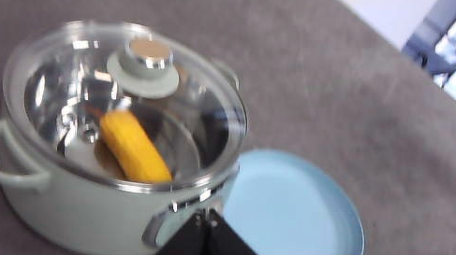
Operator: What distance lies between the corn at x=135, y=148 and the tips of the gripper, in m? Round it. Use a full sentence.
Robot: Distance from the claw tips to the corn at x=135, y=148 is estimated at 0.32 m.
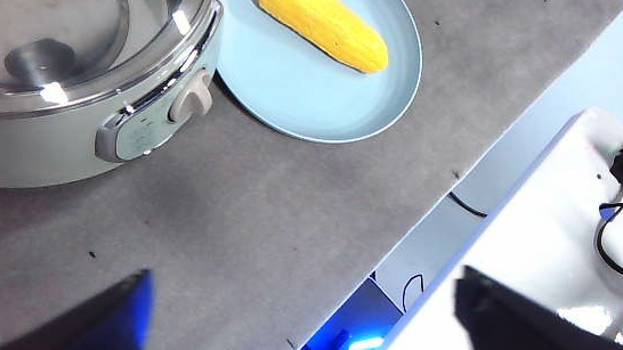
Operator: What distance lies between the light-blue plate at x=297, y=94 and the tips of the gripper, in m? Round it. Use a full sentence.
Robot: Distance from the claw tips to the light-blue plate at x=297, y=94 is estimated at 0.33 m.
